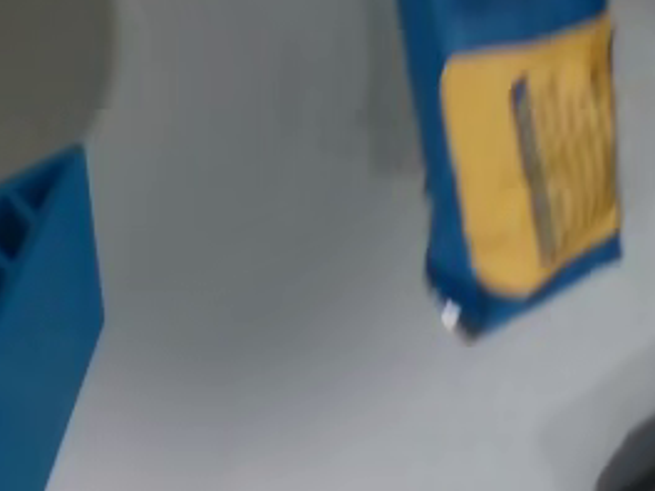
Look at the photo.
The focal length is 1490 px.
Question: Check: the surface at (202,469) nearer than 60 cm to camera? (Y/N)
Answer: Y.

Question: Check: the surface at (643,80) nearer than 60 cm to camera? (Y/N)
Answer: Y.

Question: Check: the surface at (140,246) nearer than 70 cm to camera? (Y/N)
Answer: Y.

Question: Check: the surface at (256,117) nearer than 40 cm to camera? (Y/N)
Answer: Y.

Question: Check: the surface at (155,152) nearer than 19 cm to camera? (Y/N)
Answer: N.

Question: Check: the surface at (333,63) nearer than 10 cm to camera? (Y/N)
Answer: N.

